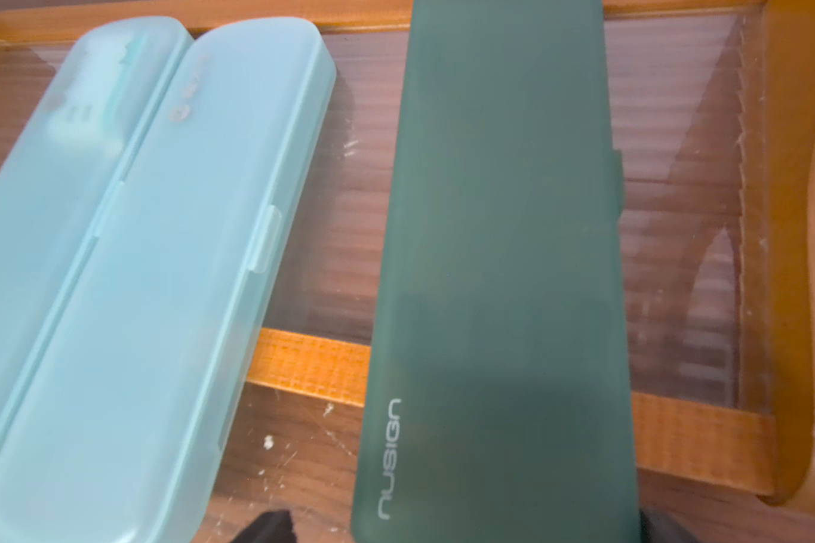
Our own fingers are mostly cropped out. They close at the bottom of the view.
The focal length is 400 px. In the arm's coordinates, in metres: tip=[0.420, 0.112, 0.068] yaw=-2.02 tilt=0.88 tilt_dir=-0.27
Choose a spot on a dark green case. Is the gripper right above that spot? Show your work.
Dark green case: at (500, 319)
Going straight down, the gripper lands at: (448, 534)
Offset right in the picture ~ 0.015 m
Offset up in the picture ~ 0.051 m
Picture right, in the arm's axes = (cos(yaw), sin(yaw)) = (cos(-2.02), sin(-2.02)) = (-0.434, -0.901)
Picture up, in the arm's axes = (-sin(yaw), cos(yaw)) = (0.901, -0.434)
Move = offset right * picture right + offset up * picture up = 0.015 * (-0.434, -0.901) + 0.051 * (0.901, -0.434) = (0.039, -0.036) m
Target = tip + move = (0.420, 0.112) + (0.039, -0.036) = (0.459, 0.076) m
Distance to move = sqrt(0.039**2 + (-0.036)**2) = 0.053 m
Lined up (within 0.02 m)? 0.053 >= 0.02, so no
